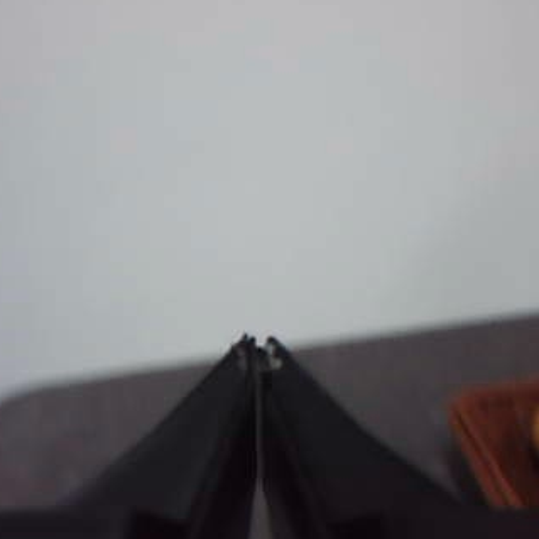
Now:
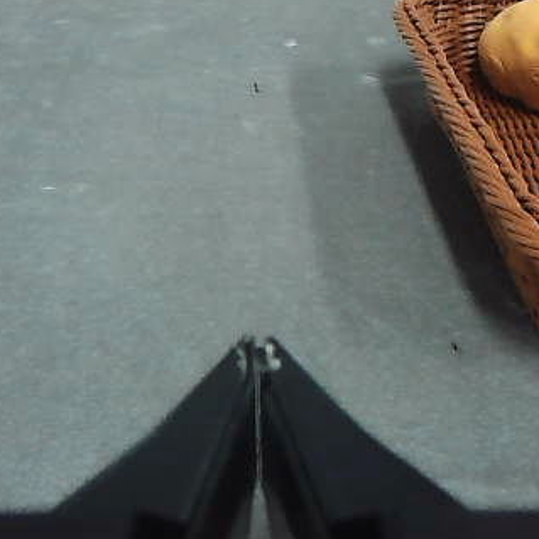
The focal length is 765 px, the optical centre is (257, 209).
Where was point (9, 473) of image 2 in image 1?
out of view
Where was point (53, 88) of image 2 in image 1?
hidden
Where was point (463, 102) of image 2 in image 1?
hidden
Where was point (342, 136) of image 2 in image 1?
out of view
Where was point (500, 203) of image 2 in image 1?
out of view
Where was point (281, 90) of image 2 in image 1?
hidden
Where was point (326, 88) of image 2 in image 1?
hidden
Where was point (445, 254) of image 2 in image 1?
out of view
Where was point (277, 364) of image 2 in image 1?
on the gripper
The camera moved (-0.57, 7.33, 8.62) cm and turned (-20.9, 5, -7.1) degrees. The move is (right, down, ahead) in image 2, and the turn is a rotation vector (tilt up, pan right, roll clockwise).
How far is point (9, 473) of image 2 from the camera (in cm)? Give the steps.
In image 1: out of view, so can't triangulate
Depth ≈ 25.2 cm
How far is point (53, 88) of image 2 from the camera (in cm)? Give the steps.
In image 1: hidden, so can't triangulate
Depth ≈ 50.5 cm
